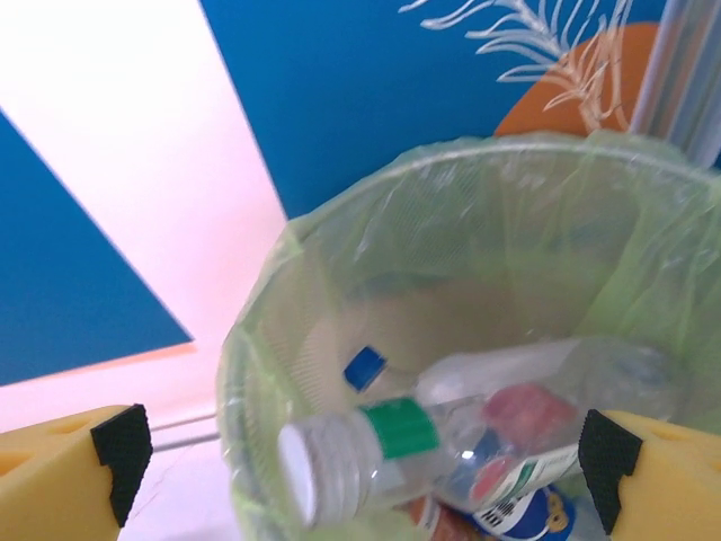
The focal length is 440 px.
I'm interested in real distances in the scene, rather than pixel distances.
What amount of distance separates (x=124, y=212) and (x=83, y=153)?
0.046 meters

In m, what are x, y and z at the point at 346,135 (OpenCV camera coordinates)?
(-0.007, -0.085, 0.278)

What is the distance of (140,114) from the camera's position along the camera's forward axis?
9.79 inches

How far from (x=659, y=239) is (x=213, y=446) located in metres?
0.444

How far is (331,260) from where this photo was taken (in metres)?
0.263

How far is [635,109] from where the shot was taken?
297mm

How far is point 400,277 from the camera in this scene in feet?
1.056

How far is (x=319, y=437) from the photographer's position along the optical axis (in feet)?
0.540

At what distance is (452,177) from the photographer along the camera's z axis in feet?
0.904

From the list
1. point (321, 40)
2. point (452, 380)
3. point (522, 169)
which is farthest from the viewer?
point (522, 169)

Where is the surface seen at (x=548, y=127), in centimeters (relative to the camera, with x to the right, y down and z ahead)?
(12.9, -9.7, 29.8)

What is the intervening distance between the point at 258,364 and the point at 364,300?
131mm

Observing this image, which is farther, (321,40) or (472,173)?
(472,173)

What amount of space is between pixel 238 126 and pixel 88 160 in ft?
0.304

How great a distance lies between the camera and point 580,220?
27.2 centimetres

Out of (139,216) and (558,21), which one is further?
(139,216)

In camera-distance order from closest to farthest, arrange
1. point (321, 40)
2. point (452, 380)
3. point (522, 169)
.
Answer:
point (452, 380), point (321, 40), point (522, 169)

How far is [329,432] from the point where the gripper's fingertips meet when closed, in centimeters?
7.9

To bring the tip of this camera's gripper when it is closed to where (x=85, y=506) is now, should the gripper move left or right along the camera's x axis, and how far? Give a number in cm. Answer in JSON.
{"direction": "left", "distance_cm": 4.8}

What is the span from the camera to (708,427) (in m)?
0.227

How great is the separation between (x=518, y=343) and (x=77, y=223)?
0.341 metres

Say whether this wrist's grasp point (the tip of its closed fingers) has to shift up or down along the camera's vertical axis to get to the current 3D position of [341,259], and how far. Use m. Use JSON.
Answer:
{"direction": "up", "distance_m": 0.040}

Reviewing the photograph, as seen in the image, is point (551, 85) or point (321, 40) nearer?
point (321, 40)

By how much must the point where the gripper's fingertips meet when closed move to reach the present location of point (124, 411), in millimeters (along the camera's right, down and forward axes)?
(-47, -6, -8)

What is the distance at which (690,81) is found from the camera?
0.862 ft

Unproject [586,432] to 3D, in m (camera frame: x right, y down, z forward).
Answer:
(0.048, 0.034, 0.092)

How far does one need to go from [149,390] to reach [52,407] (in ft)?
0.324
